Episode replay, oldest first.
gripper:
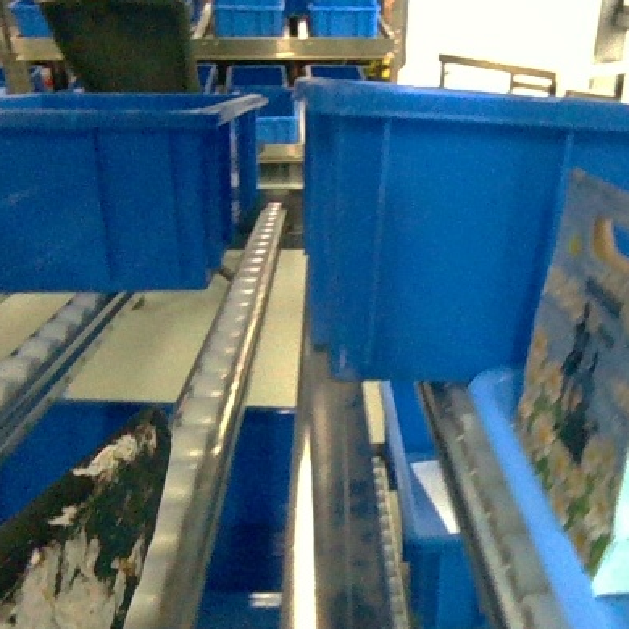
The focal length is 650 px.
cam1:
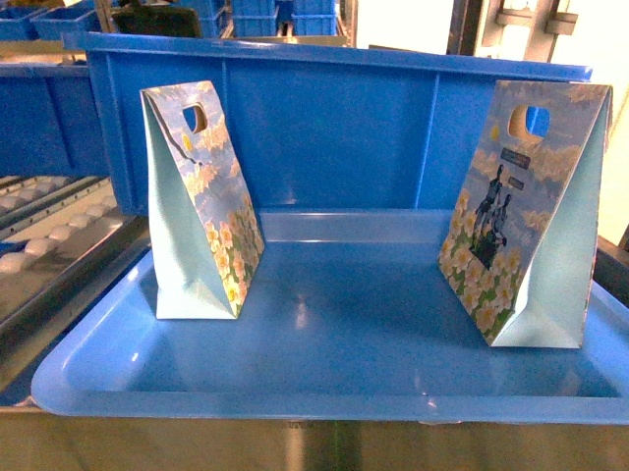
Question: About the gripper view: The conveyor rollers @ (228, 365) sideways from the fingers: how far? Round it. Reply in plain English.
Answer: The horizontal offset in the image from the tool tip to the conveyor rollers @ (228, 365) is 5 inches left.

